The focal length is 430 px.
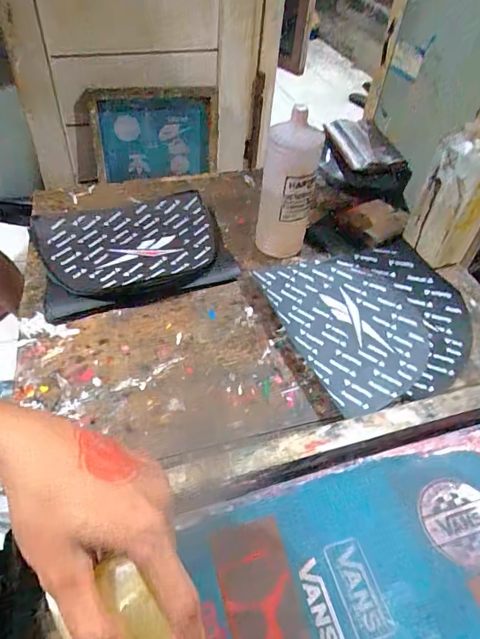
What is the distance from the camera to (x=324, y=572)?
1.374 feet

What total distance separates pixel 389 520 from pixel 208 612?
0.202 m

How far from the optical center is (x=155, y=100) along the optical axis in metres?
1.438

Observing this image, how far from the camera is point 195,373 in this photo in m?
0.568

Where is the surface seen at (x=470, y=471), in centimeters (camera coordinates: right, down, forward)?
(26.2, 17.2, 49.8)

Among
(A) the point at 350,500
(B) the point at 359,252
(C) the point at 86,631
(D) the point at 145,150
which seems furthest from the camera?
(D) the point at 145,150

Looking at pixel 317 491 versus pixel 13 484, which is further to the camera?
pixel 317 491

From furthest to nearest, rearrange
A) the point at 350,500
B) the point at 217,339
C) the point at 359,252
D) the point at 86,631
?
the point at 359,252 > the point at 217,339 > the point at 350,500 > the point at 86,631

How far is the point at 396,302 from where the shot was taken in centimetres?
67.0

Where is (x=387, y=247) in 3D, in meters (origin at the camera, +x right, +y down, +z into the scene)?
(0.251, -0.123, 0.728)

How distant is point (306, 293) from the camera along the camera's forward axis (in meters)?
0.675

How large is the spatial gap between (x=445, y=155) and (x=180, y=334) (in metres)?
0.481

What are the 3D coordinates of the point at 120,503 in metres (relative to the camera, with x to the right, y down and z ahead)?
(-0.066, 0.101, 0.238)

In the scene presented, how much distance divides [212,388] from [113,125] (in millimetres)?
1291

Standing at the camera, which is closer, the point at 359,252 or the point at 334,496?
the point at 334,496

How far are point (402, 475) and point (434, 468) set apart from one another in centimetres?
4.0

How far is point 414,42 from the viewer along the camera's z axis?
762 millimetres

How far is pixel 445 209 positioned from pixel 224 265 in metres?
0.350

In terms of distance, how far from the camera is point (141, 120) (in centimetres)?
148.5

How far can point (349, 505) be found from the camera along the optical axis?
46.3 cm

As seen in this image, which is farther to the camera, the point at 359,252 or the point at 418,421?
the point at 359,252

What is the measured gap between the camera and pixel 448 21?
27.52 inches

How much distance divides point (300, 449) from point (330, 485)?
5.6 cm
